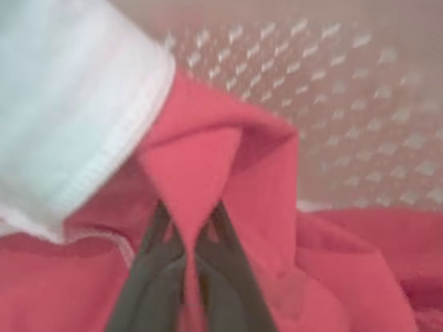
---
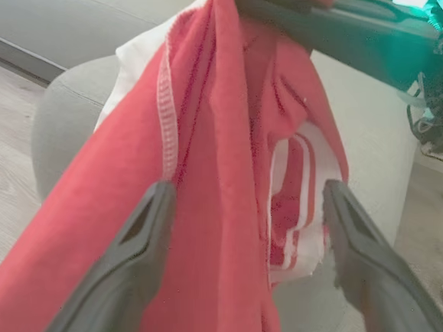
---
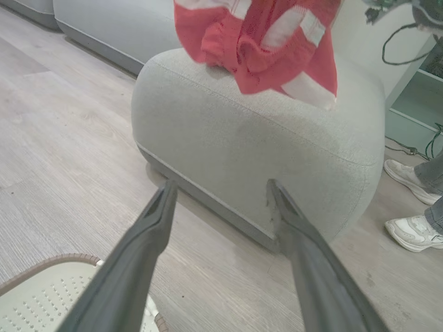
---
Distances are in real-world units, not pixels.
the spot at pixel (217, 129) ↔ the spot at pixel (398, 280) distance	68.8cm.
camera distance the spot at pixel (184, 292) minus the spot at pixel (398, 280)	-14.8cm.
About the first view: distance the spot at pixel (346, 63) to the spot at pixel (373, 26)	4.5cm.
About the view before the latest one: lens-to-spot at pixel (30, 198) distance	86.5cm.
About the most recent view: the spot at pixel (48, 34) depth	141.4cm.
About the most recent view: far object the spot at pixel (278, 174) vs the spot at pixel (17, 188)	The spot at pixel (17, 188).
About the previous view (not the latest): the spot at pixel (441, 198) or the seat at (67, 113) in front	The seat at (67, 113).
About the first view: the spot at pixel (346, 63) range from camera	31.0cm.
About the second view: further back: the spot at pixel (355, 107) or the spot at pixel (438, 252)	The spot at pixel (438, 252).
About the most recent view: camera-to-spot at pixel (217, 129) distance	45.8cm.
